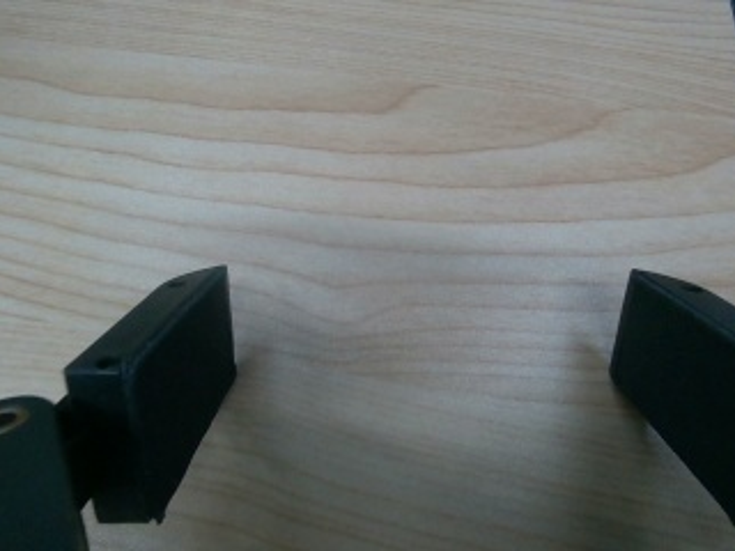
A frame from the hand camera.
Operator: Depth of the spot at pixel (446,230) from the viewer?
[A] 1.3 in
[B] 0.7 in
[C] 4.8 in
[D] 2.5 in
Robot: C
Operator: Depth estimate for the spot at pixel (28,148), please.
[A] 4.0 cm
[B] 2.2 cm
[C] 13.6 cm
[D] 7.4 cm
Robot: C
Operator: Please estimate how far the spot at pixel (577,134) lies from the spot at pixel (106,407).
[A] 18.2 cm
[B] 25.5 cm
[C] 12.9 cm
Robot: C
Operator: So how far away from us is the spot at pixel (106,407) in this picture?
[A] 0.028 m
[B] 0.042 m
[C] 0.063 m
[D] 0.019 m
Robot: C
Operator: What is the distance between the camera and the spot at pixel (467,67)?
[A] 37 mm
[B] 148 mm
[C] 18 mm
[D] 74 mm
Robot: B
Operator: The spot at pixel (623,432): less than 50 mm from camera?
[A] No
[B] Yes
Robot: A
